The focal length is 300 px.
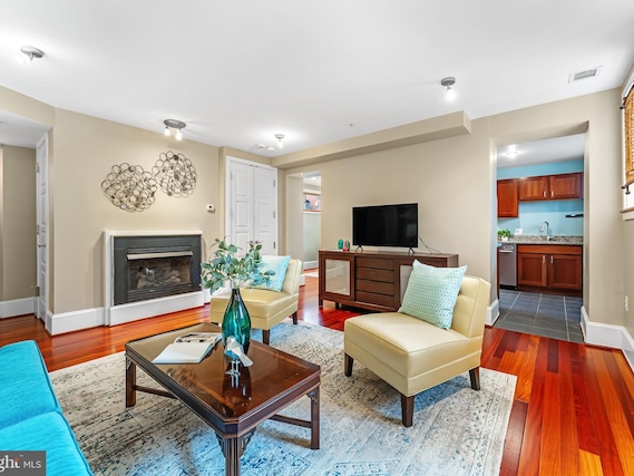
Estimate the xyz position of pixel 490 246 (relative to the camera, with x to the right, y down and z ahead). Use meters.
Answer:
(2.01, 0.10, 3.42)

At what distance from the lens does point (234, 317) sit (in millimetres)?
1685

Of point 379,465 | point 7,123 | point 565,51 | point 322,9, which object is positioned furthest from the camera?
point 7,123

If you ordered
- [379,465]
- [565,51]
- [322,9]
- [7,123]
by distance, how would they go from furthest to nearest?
[7,123] → [565,51] → [322,9] → [379,465]

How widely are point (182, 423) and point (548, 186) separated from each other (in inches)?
248

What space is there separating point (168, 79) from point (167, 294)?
2652mm

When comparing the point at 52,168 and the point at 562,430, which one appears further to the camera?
the point at 52,168

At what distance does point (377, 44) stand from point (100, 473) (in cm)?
288

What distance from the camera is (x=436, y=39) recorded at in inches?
80.5

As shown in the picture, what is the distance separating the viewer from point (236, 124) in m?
3.74

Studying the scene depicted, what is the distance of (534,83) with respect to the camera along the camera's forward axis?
2621 mm

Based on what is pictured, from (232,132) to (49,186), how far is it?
209 cm

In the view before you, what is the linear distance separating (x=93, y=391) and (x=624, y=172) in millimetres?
4535

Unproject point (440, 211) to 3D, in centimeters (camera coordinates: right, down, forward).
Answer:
(157, -34, 377)

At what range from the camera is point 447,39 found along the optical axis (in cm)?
204

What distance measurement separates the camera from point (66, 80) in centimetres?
267

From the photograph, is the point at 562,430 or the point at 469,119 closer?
the point at 562,430

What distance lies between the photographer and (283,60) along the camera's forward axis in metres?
2.33

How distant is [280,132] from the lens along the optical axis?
158 inches

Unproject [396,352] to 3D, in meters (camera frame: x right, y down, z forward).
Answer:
(0.46, 0.66, 1.73)

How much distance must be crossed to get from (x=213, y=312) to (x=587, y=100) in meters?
4.17

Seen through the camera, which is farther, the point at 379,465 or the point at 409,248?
the point at 409,248

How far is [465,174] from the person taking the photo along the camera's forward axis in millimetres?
3565
